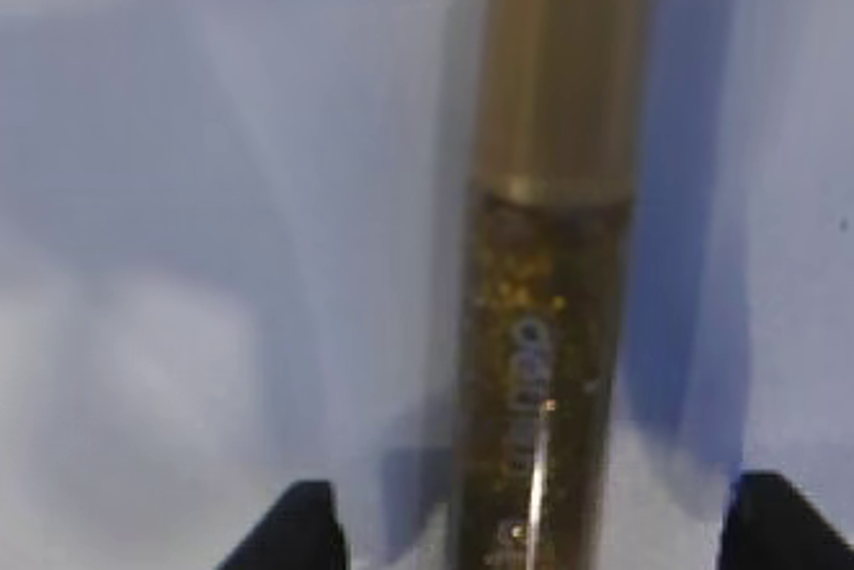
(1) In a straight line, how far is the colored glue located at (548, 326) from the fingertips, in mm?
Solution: 23 millimetres.
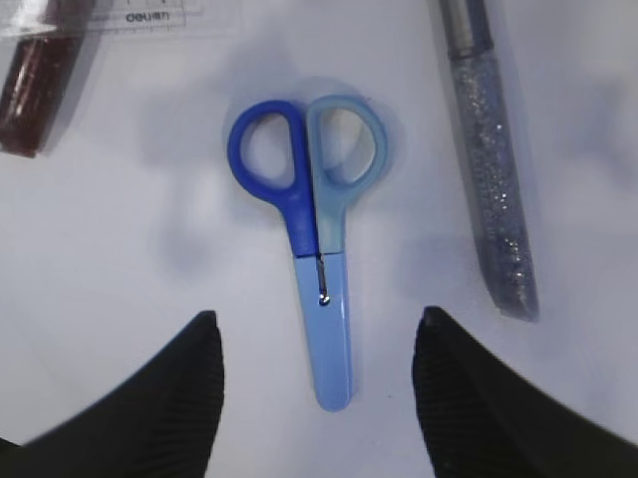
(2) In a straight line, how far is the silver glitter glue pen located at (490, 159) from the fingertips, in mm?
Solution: 82 millimetres.
